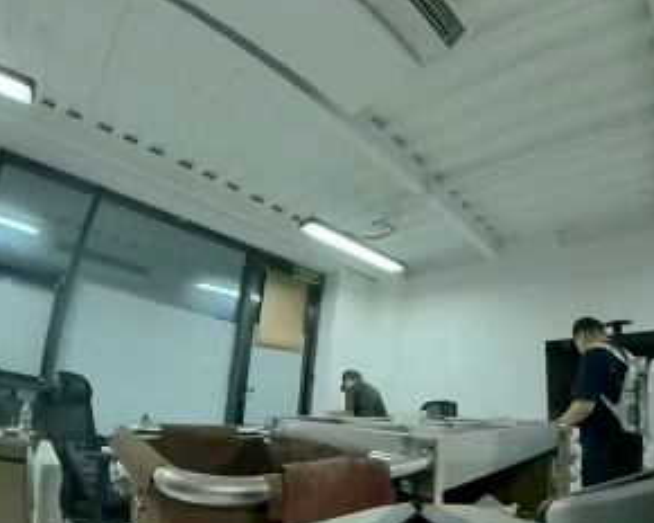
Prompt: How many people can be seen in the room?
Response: Two people.

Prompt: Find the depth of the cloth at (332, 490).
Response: 29 centimetres.

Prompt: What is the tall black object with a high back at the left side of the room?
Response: It is an office chair.

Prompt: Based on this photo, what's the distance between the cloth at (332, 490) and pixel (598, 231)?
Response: 367 centimetres.

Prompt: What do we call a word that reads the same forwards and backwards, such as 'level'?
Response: A word that reads the same in both directions is called a palindrome.

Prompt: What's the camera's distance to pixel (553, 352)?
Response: 259 centimetres.

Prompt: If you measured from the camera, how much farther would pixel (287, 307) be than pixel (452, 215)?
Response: 108 centimetres.

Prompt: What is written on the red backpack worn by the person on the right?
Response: The backpack is white or light grey, not red.

